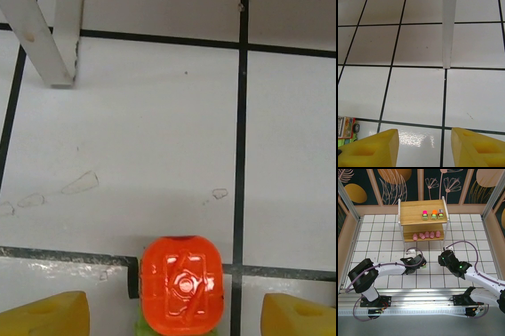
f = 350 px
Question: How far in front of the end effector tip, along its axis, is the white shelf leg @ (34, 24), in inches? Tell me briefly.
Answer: Around 2.2 inches to go.

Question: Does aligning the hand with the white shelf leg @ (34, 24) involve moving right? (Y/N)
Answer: N

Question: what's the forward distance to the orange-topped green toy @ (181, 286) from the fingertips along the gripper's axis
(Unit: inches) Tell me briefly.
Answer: Looks like 0.4 inches.

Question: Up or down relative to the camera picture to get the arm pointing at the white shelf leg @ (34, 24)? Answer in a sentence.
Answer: Head up to aim at the white shelf leg @ (34, 24).

